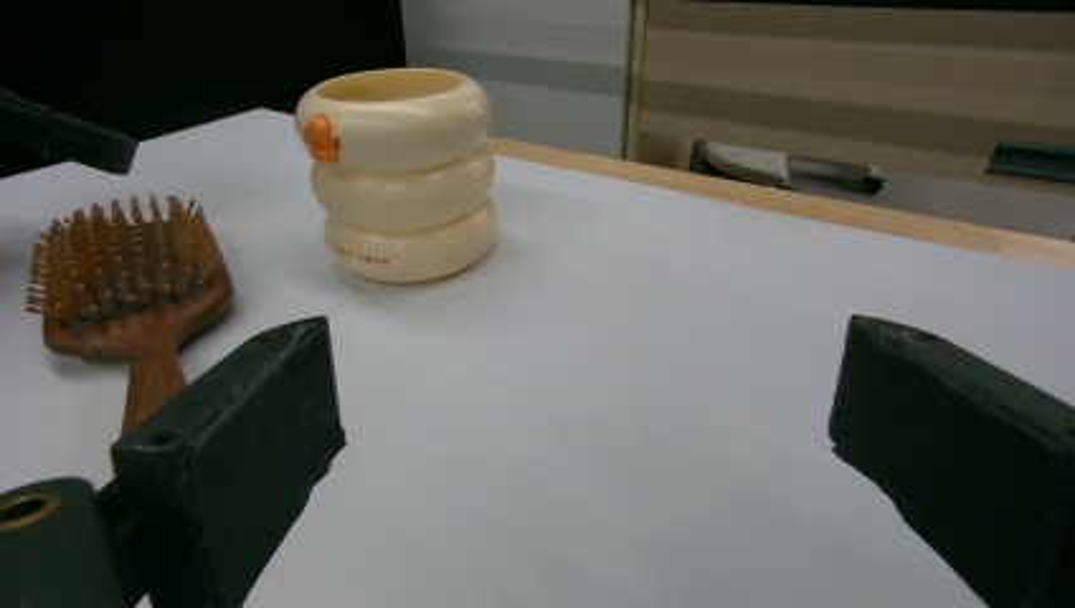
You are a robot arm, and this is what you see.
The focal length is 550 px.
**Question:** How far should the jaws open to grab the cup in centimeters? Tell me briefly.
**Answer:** About 9.7 cm, judging by the image.

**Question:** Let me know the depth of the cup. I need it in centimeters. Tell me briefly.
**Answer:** Depth: 27.5 cm.

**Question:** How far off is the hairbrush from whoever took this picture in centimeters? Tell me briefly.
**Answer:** The depth is 27.1 cm.

